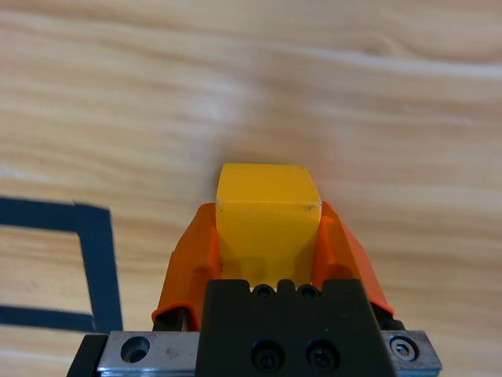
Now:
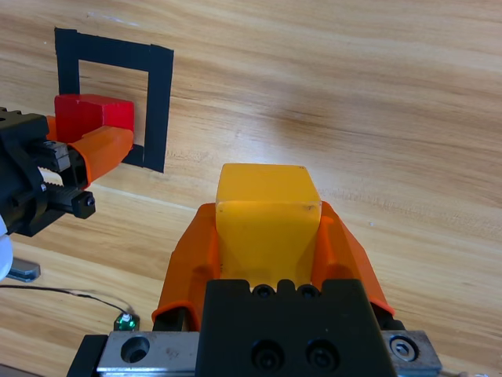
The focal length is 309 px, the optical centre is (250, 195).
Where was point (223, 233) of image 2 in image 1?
moved
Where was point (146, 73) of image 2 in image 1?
[75, 235]
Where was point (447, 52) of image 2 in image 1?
[496, 196]
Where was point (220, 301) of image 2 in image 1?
on the gripper
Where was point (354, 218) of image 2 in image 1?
hidden
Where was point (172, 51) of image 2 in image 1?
[107, 209]
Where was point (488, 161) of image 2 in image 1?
out of view
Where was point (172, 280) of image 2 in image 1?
on the gripper
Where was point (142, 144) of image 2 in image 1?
[88, 311]
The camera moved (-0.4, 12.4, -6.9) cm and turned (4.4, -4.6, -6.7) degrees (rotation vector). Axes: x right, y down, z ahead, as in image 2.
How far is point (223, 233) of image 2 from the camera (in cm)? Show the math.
Match in image 1: it moved, so can't triangulate
Depth by eye: about 12.3 cm
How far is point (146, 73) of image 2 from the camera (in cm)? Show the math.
Match in image 1: (75, 235)
Lens distortion: small
Without the rotation = (75, 235) rotated by (-4.4, 4.6, 6.7) degrees = (100, 238)
Parallax in y = 238 - 73 = 165 px
Pixels from centre = 238 - 195 = 43 px
Depth = (focal length * move down - pixels from centre * move ahead) / parallax = (309 * 12.4 - 43 * (-6.9)) / 165 = (3831.6 - (-296.7)) / 165 = 4128.3 / 165 = 25.0 cm
